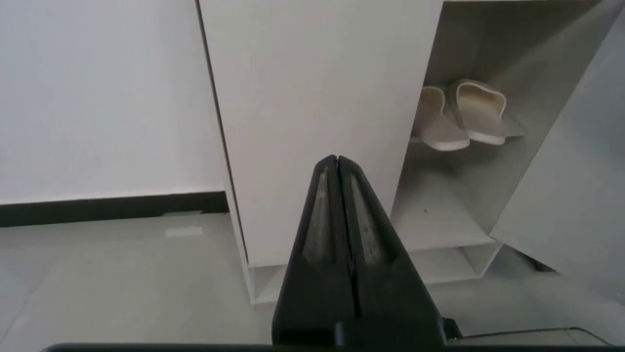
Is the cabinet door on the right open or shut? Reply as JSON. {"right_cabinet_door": "open"}
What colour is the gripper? Black
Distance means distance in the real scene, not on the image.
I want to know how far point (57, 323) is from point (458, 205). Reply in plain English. Somewhere around 82.9 cm.
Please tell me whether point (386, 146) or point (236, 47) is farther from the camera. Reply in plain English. The more distant is point (386, 146).
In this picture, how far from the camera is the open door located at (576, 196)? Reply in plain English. Approximately 49.3 cm.
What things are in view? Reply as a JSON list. ["cabinet", "slippers", "floor", "wall", "skirting", "gripper", "cable"]
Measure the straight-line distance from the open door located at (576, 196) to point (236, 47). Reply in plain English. roughly 54.5 cm
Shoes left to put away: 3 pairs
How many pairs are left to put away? There are 3 pairs left to put away.
